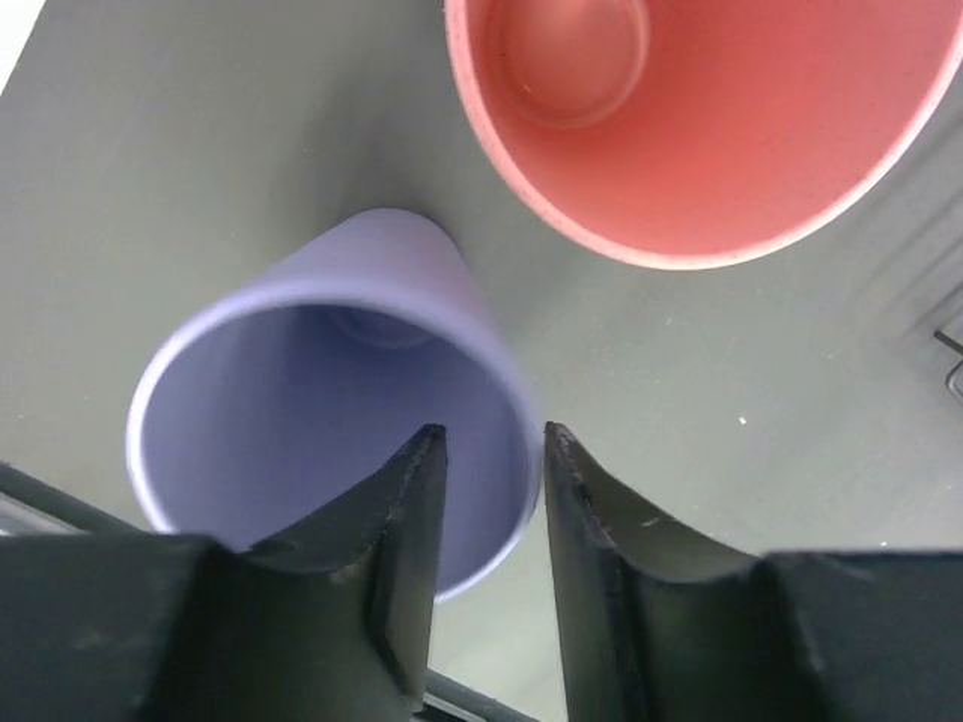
Operator: How far to the left or right of where the gripper is pointing is the purple cup located at x=289, y=390?
Robot: For the purple cup located at x=289, y=390: 64 mm to the left.
Operator: find the forward offset of the purple cup located at x=289, y=390 from the fingertips along the approach axis
Robot: About 29 mm along the axis.
